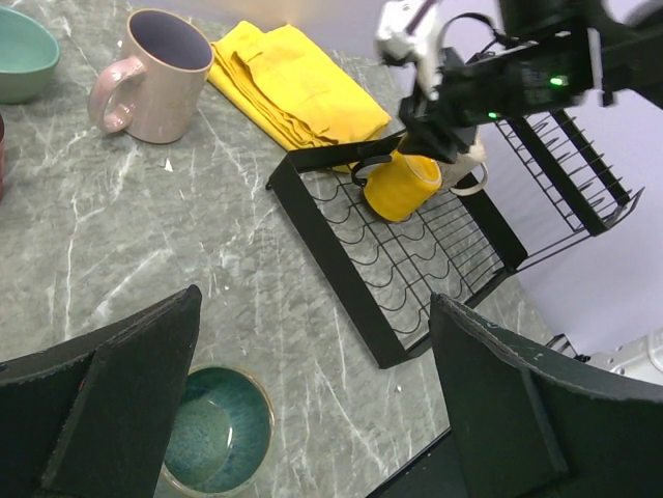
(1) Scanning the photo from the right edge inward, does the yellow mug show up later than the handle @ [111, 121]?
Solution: no
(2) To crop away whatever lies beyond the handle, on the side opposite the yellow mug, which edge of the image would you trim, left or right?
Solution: left
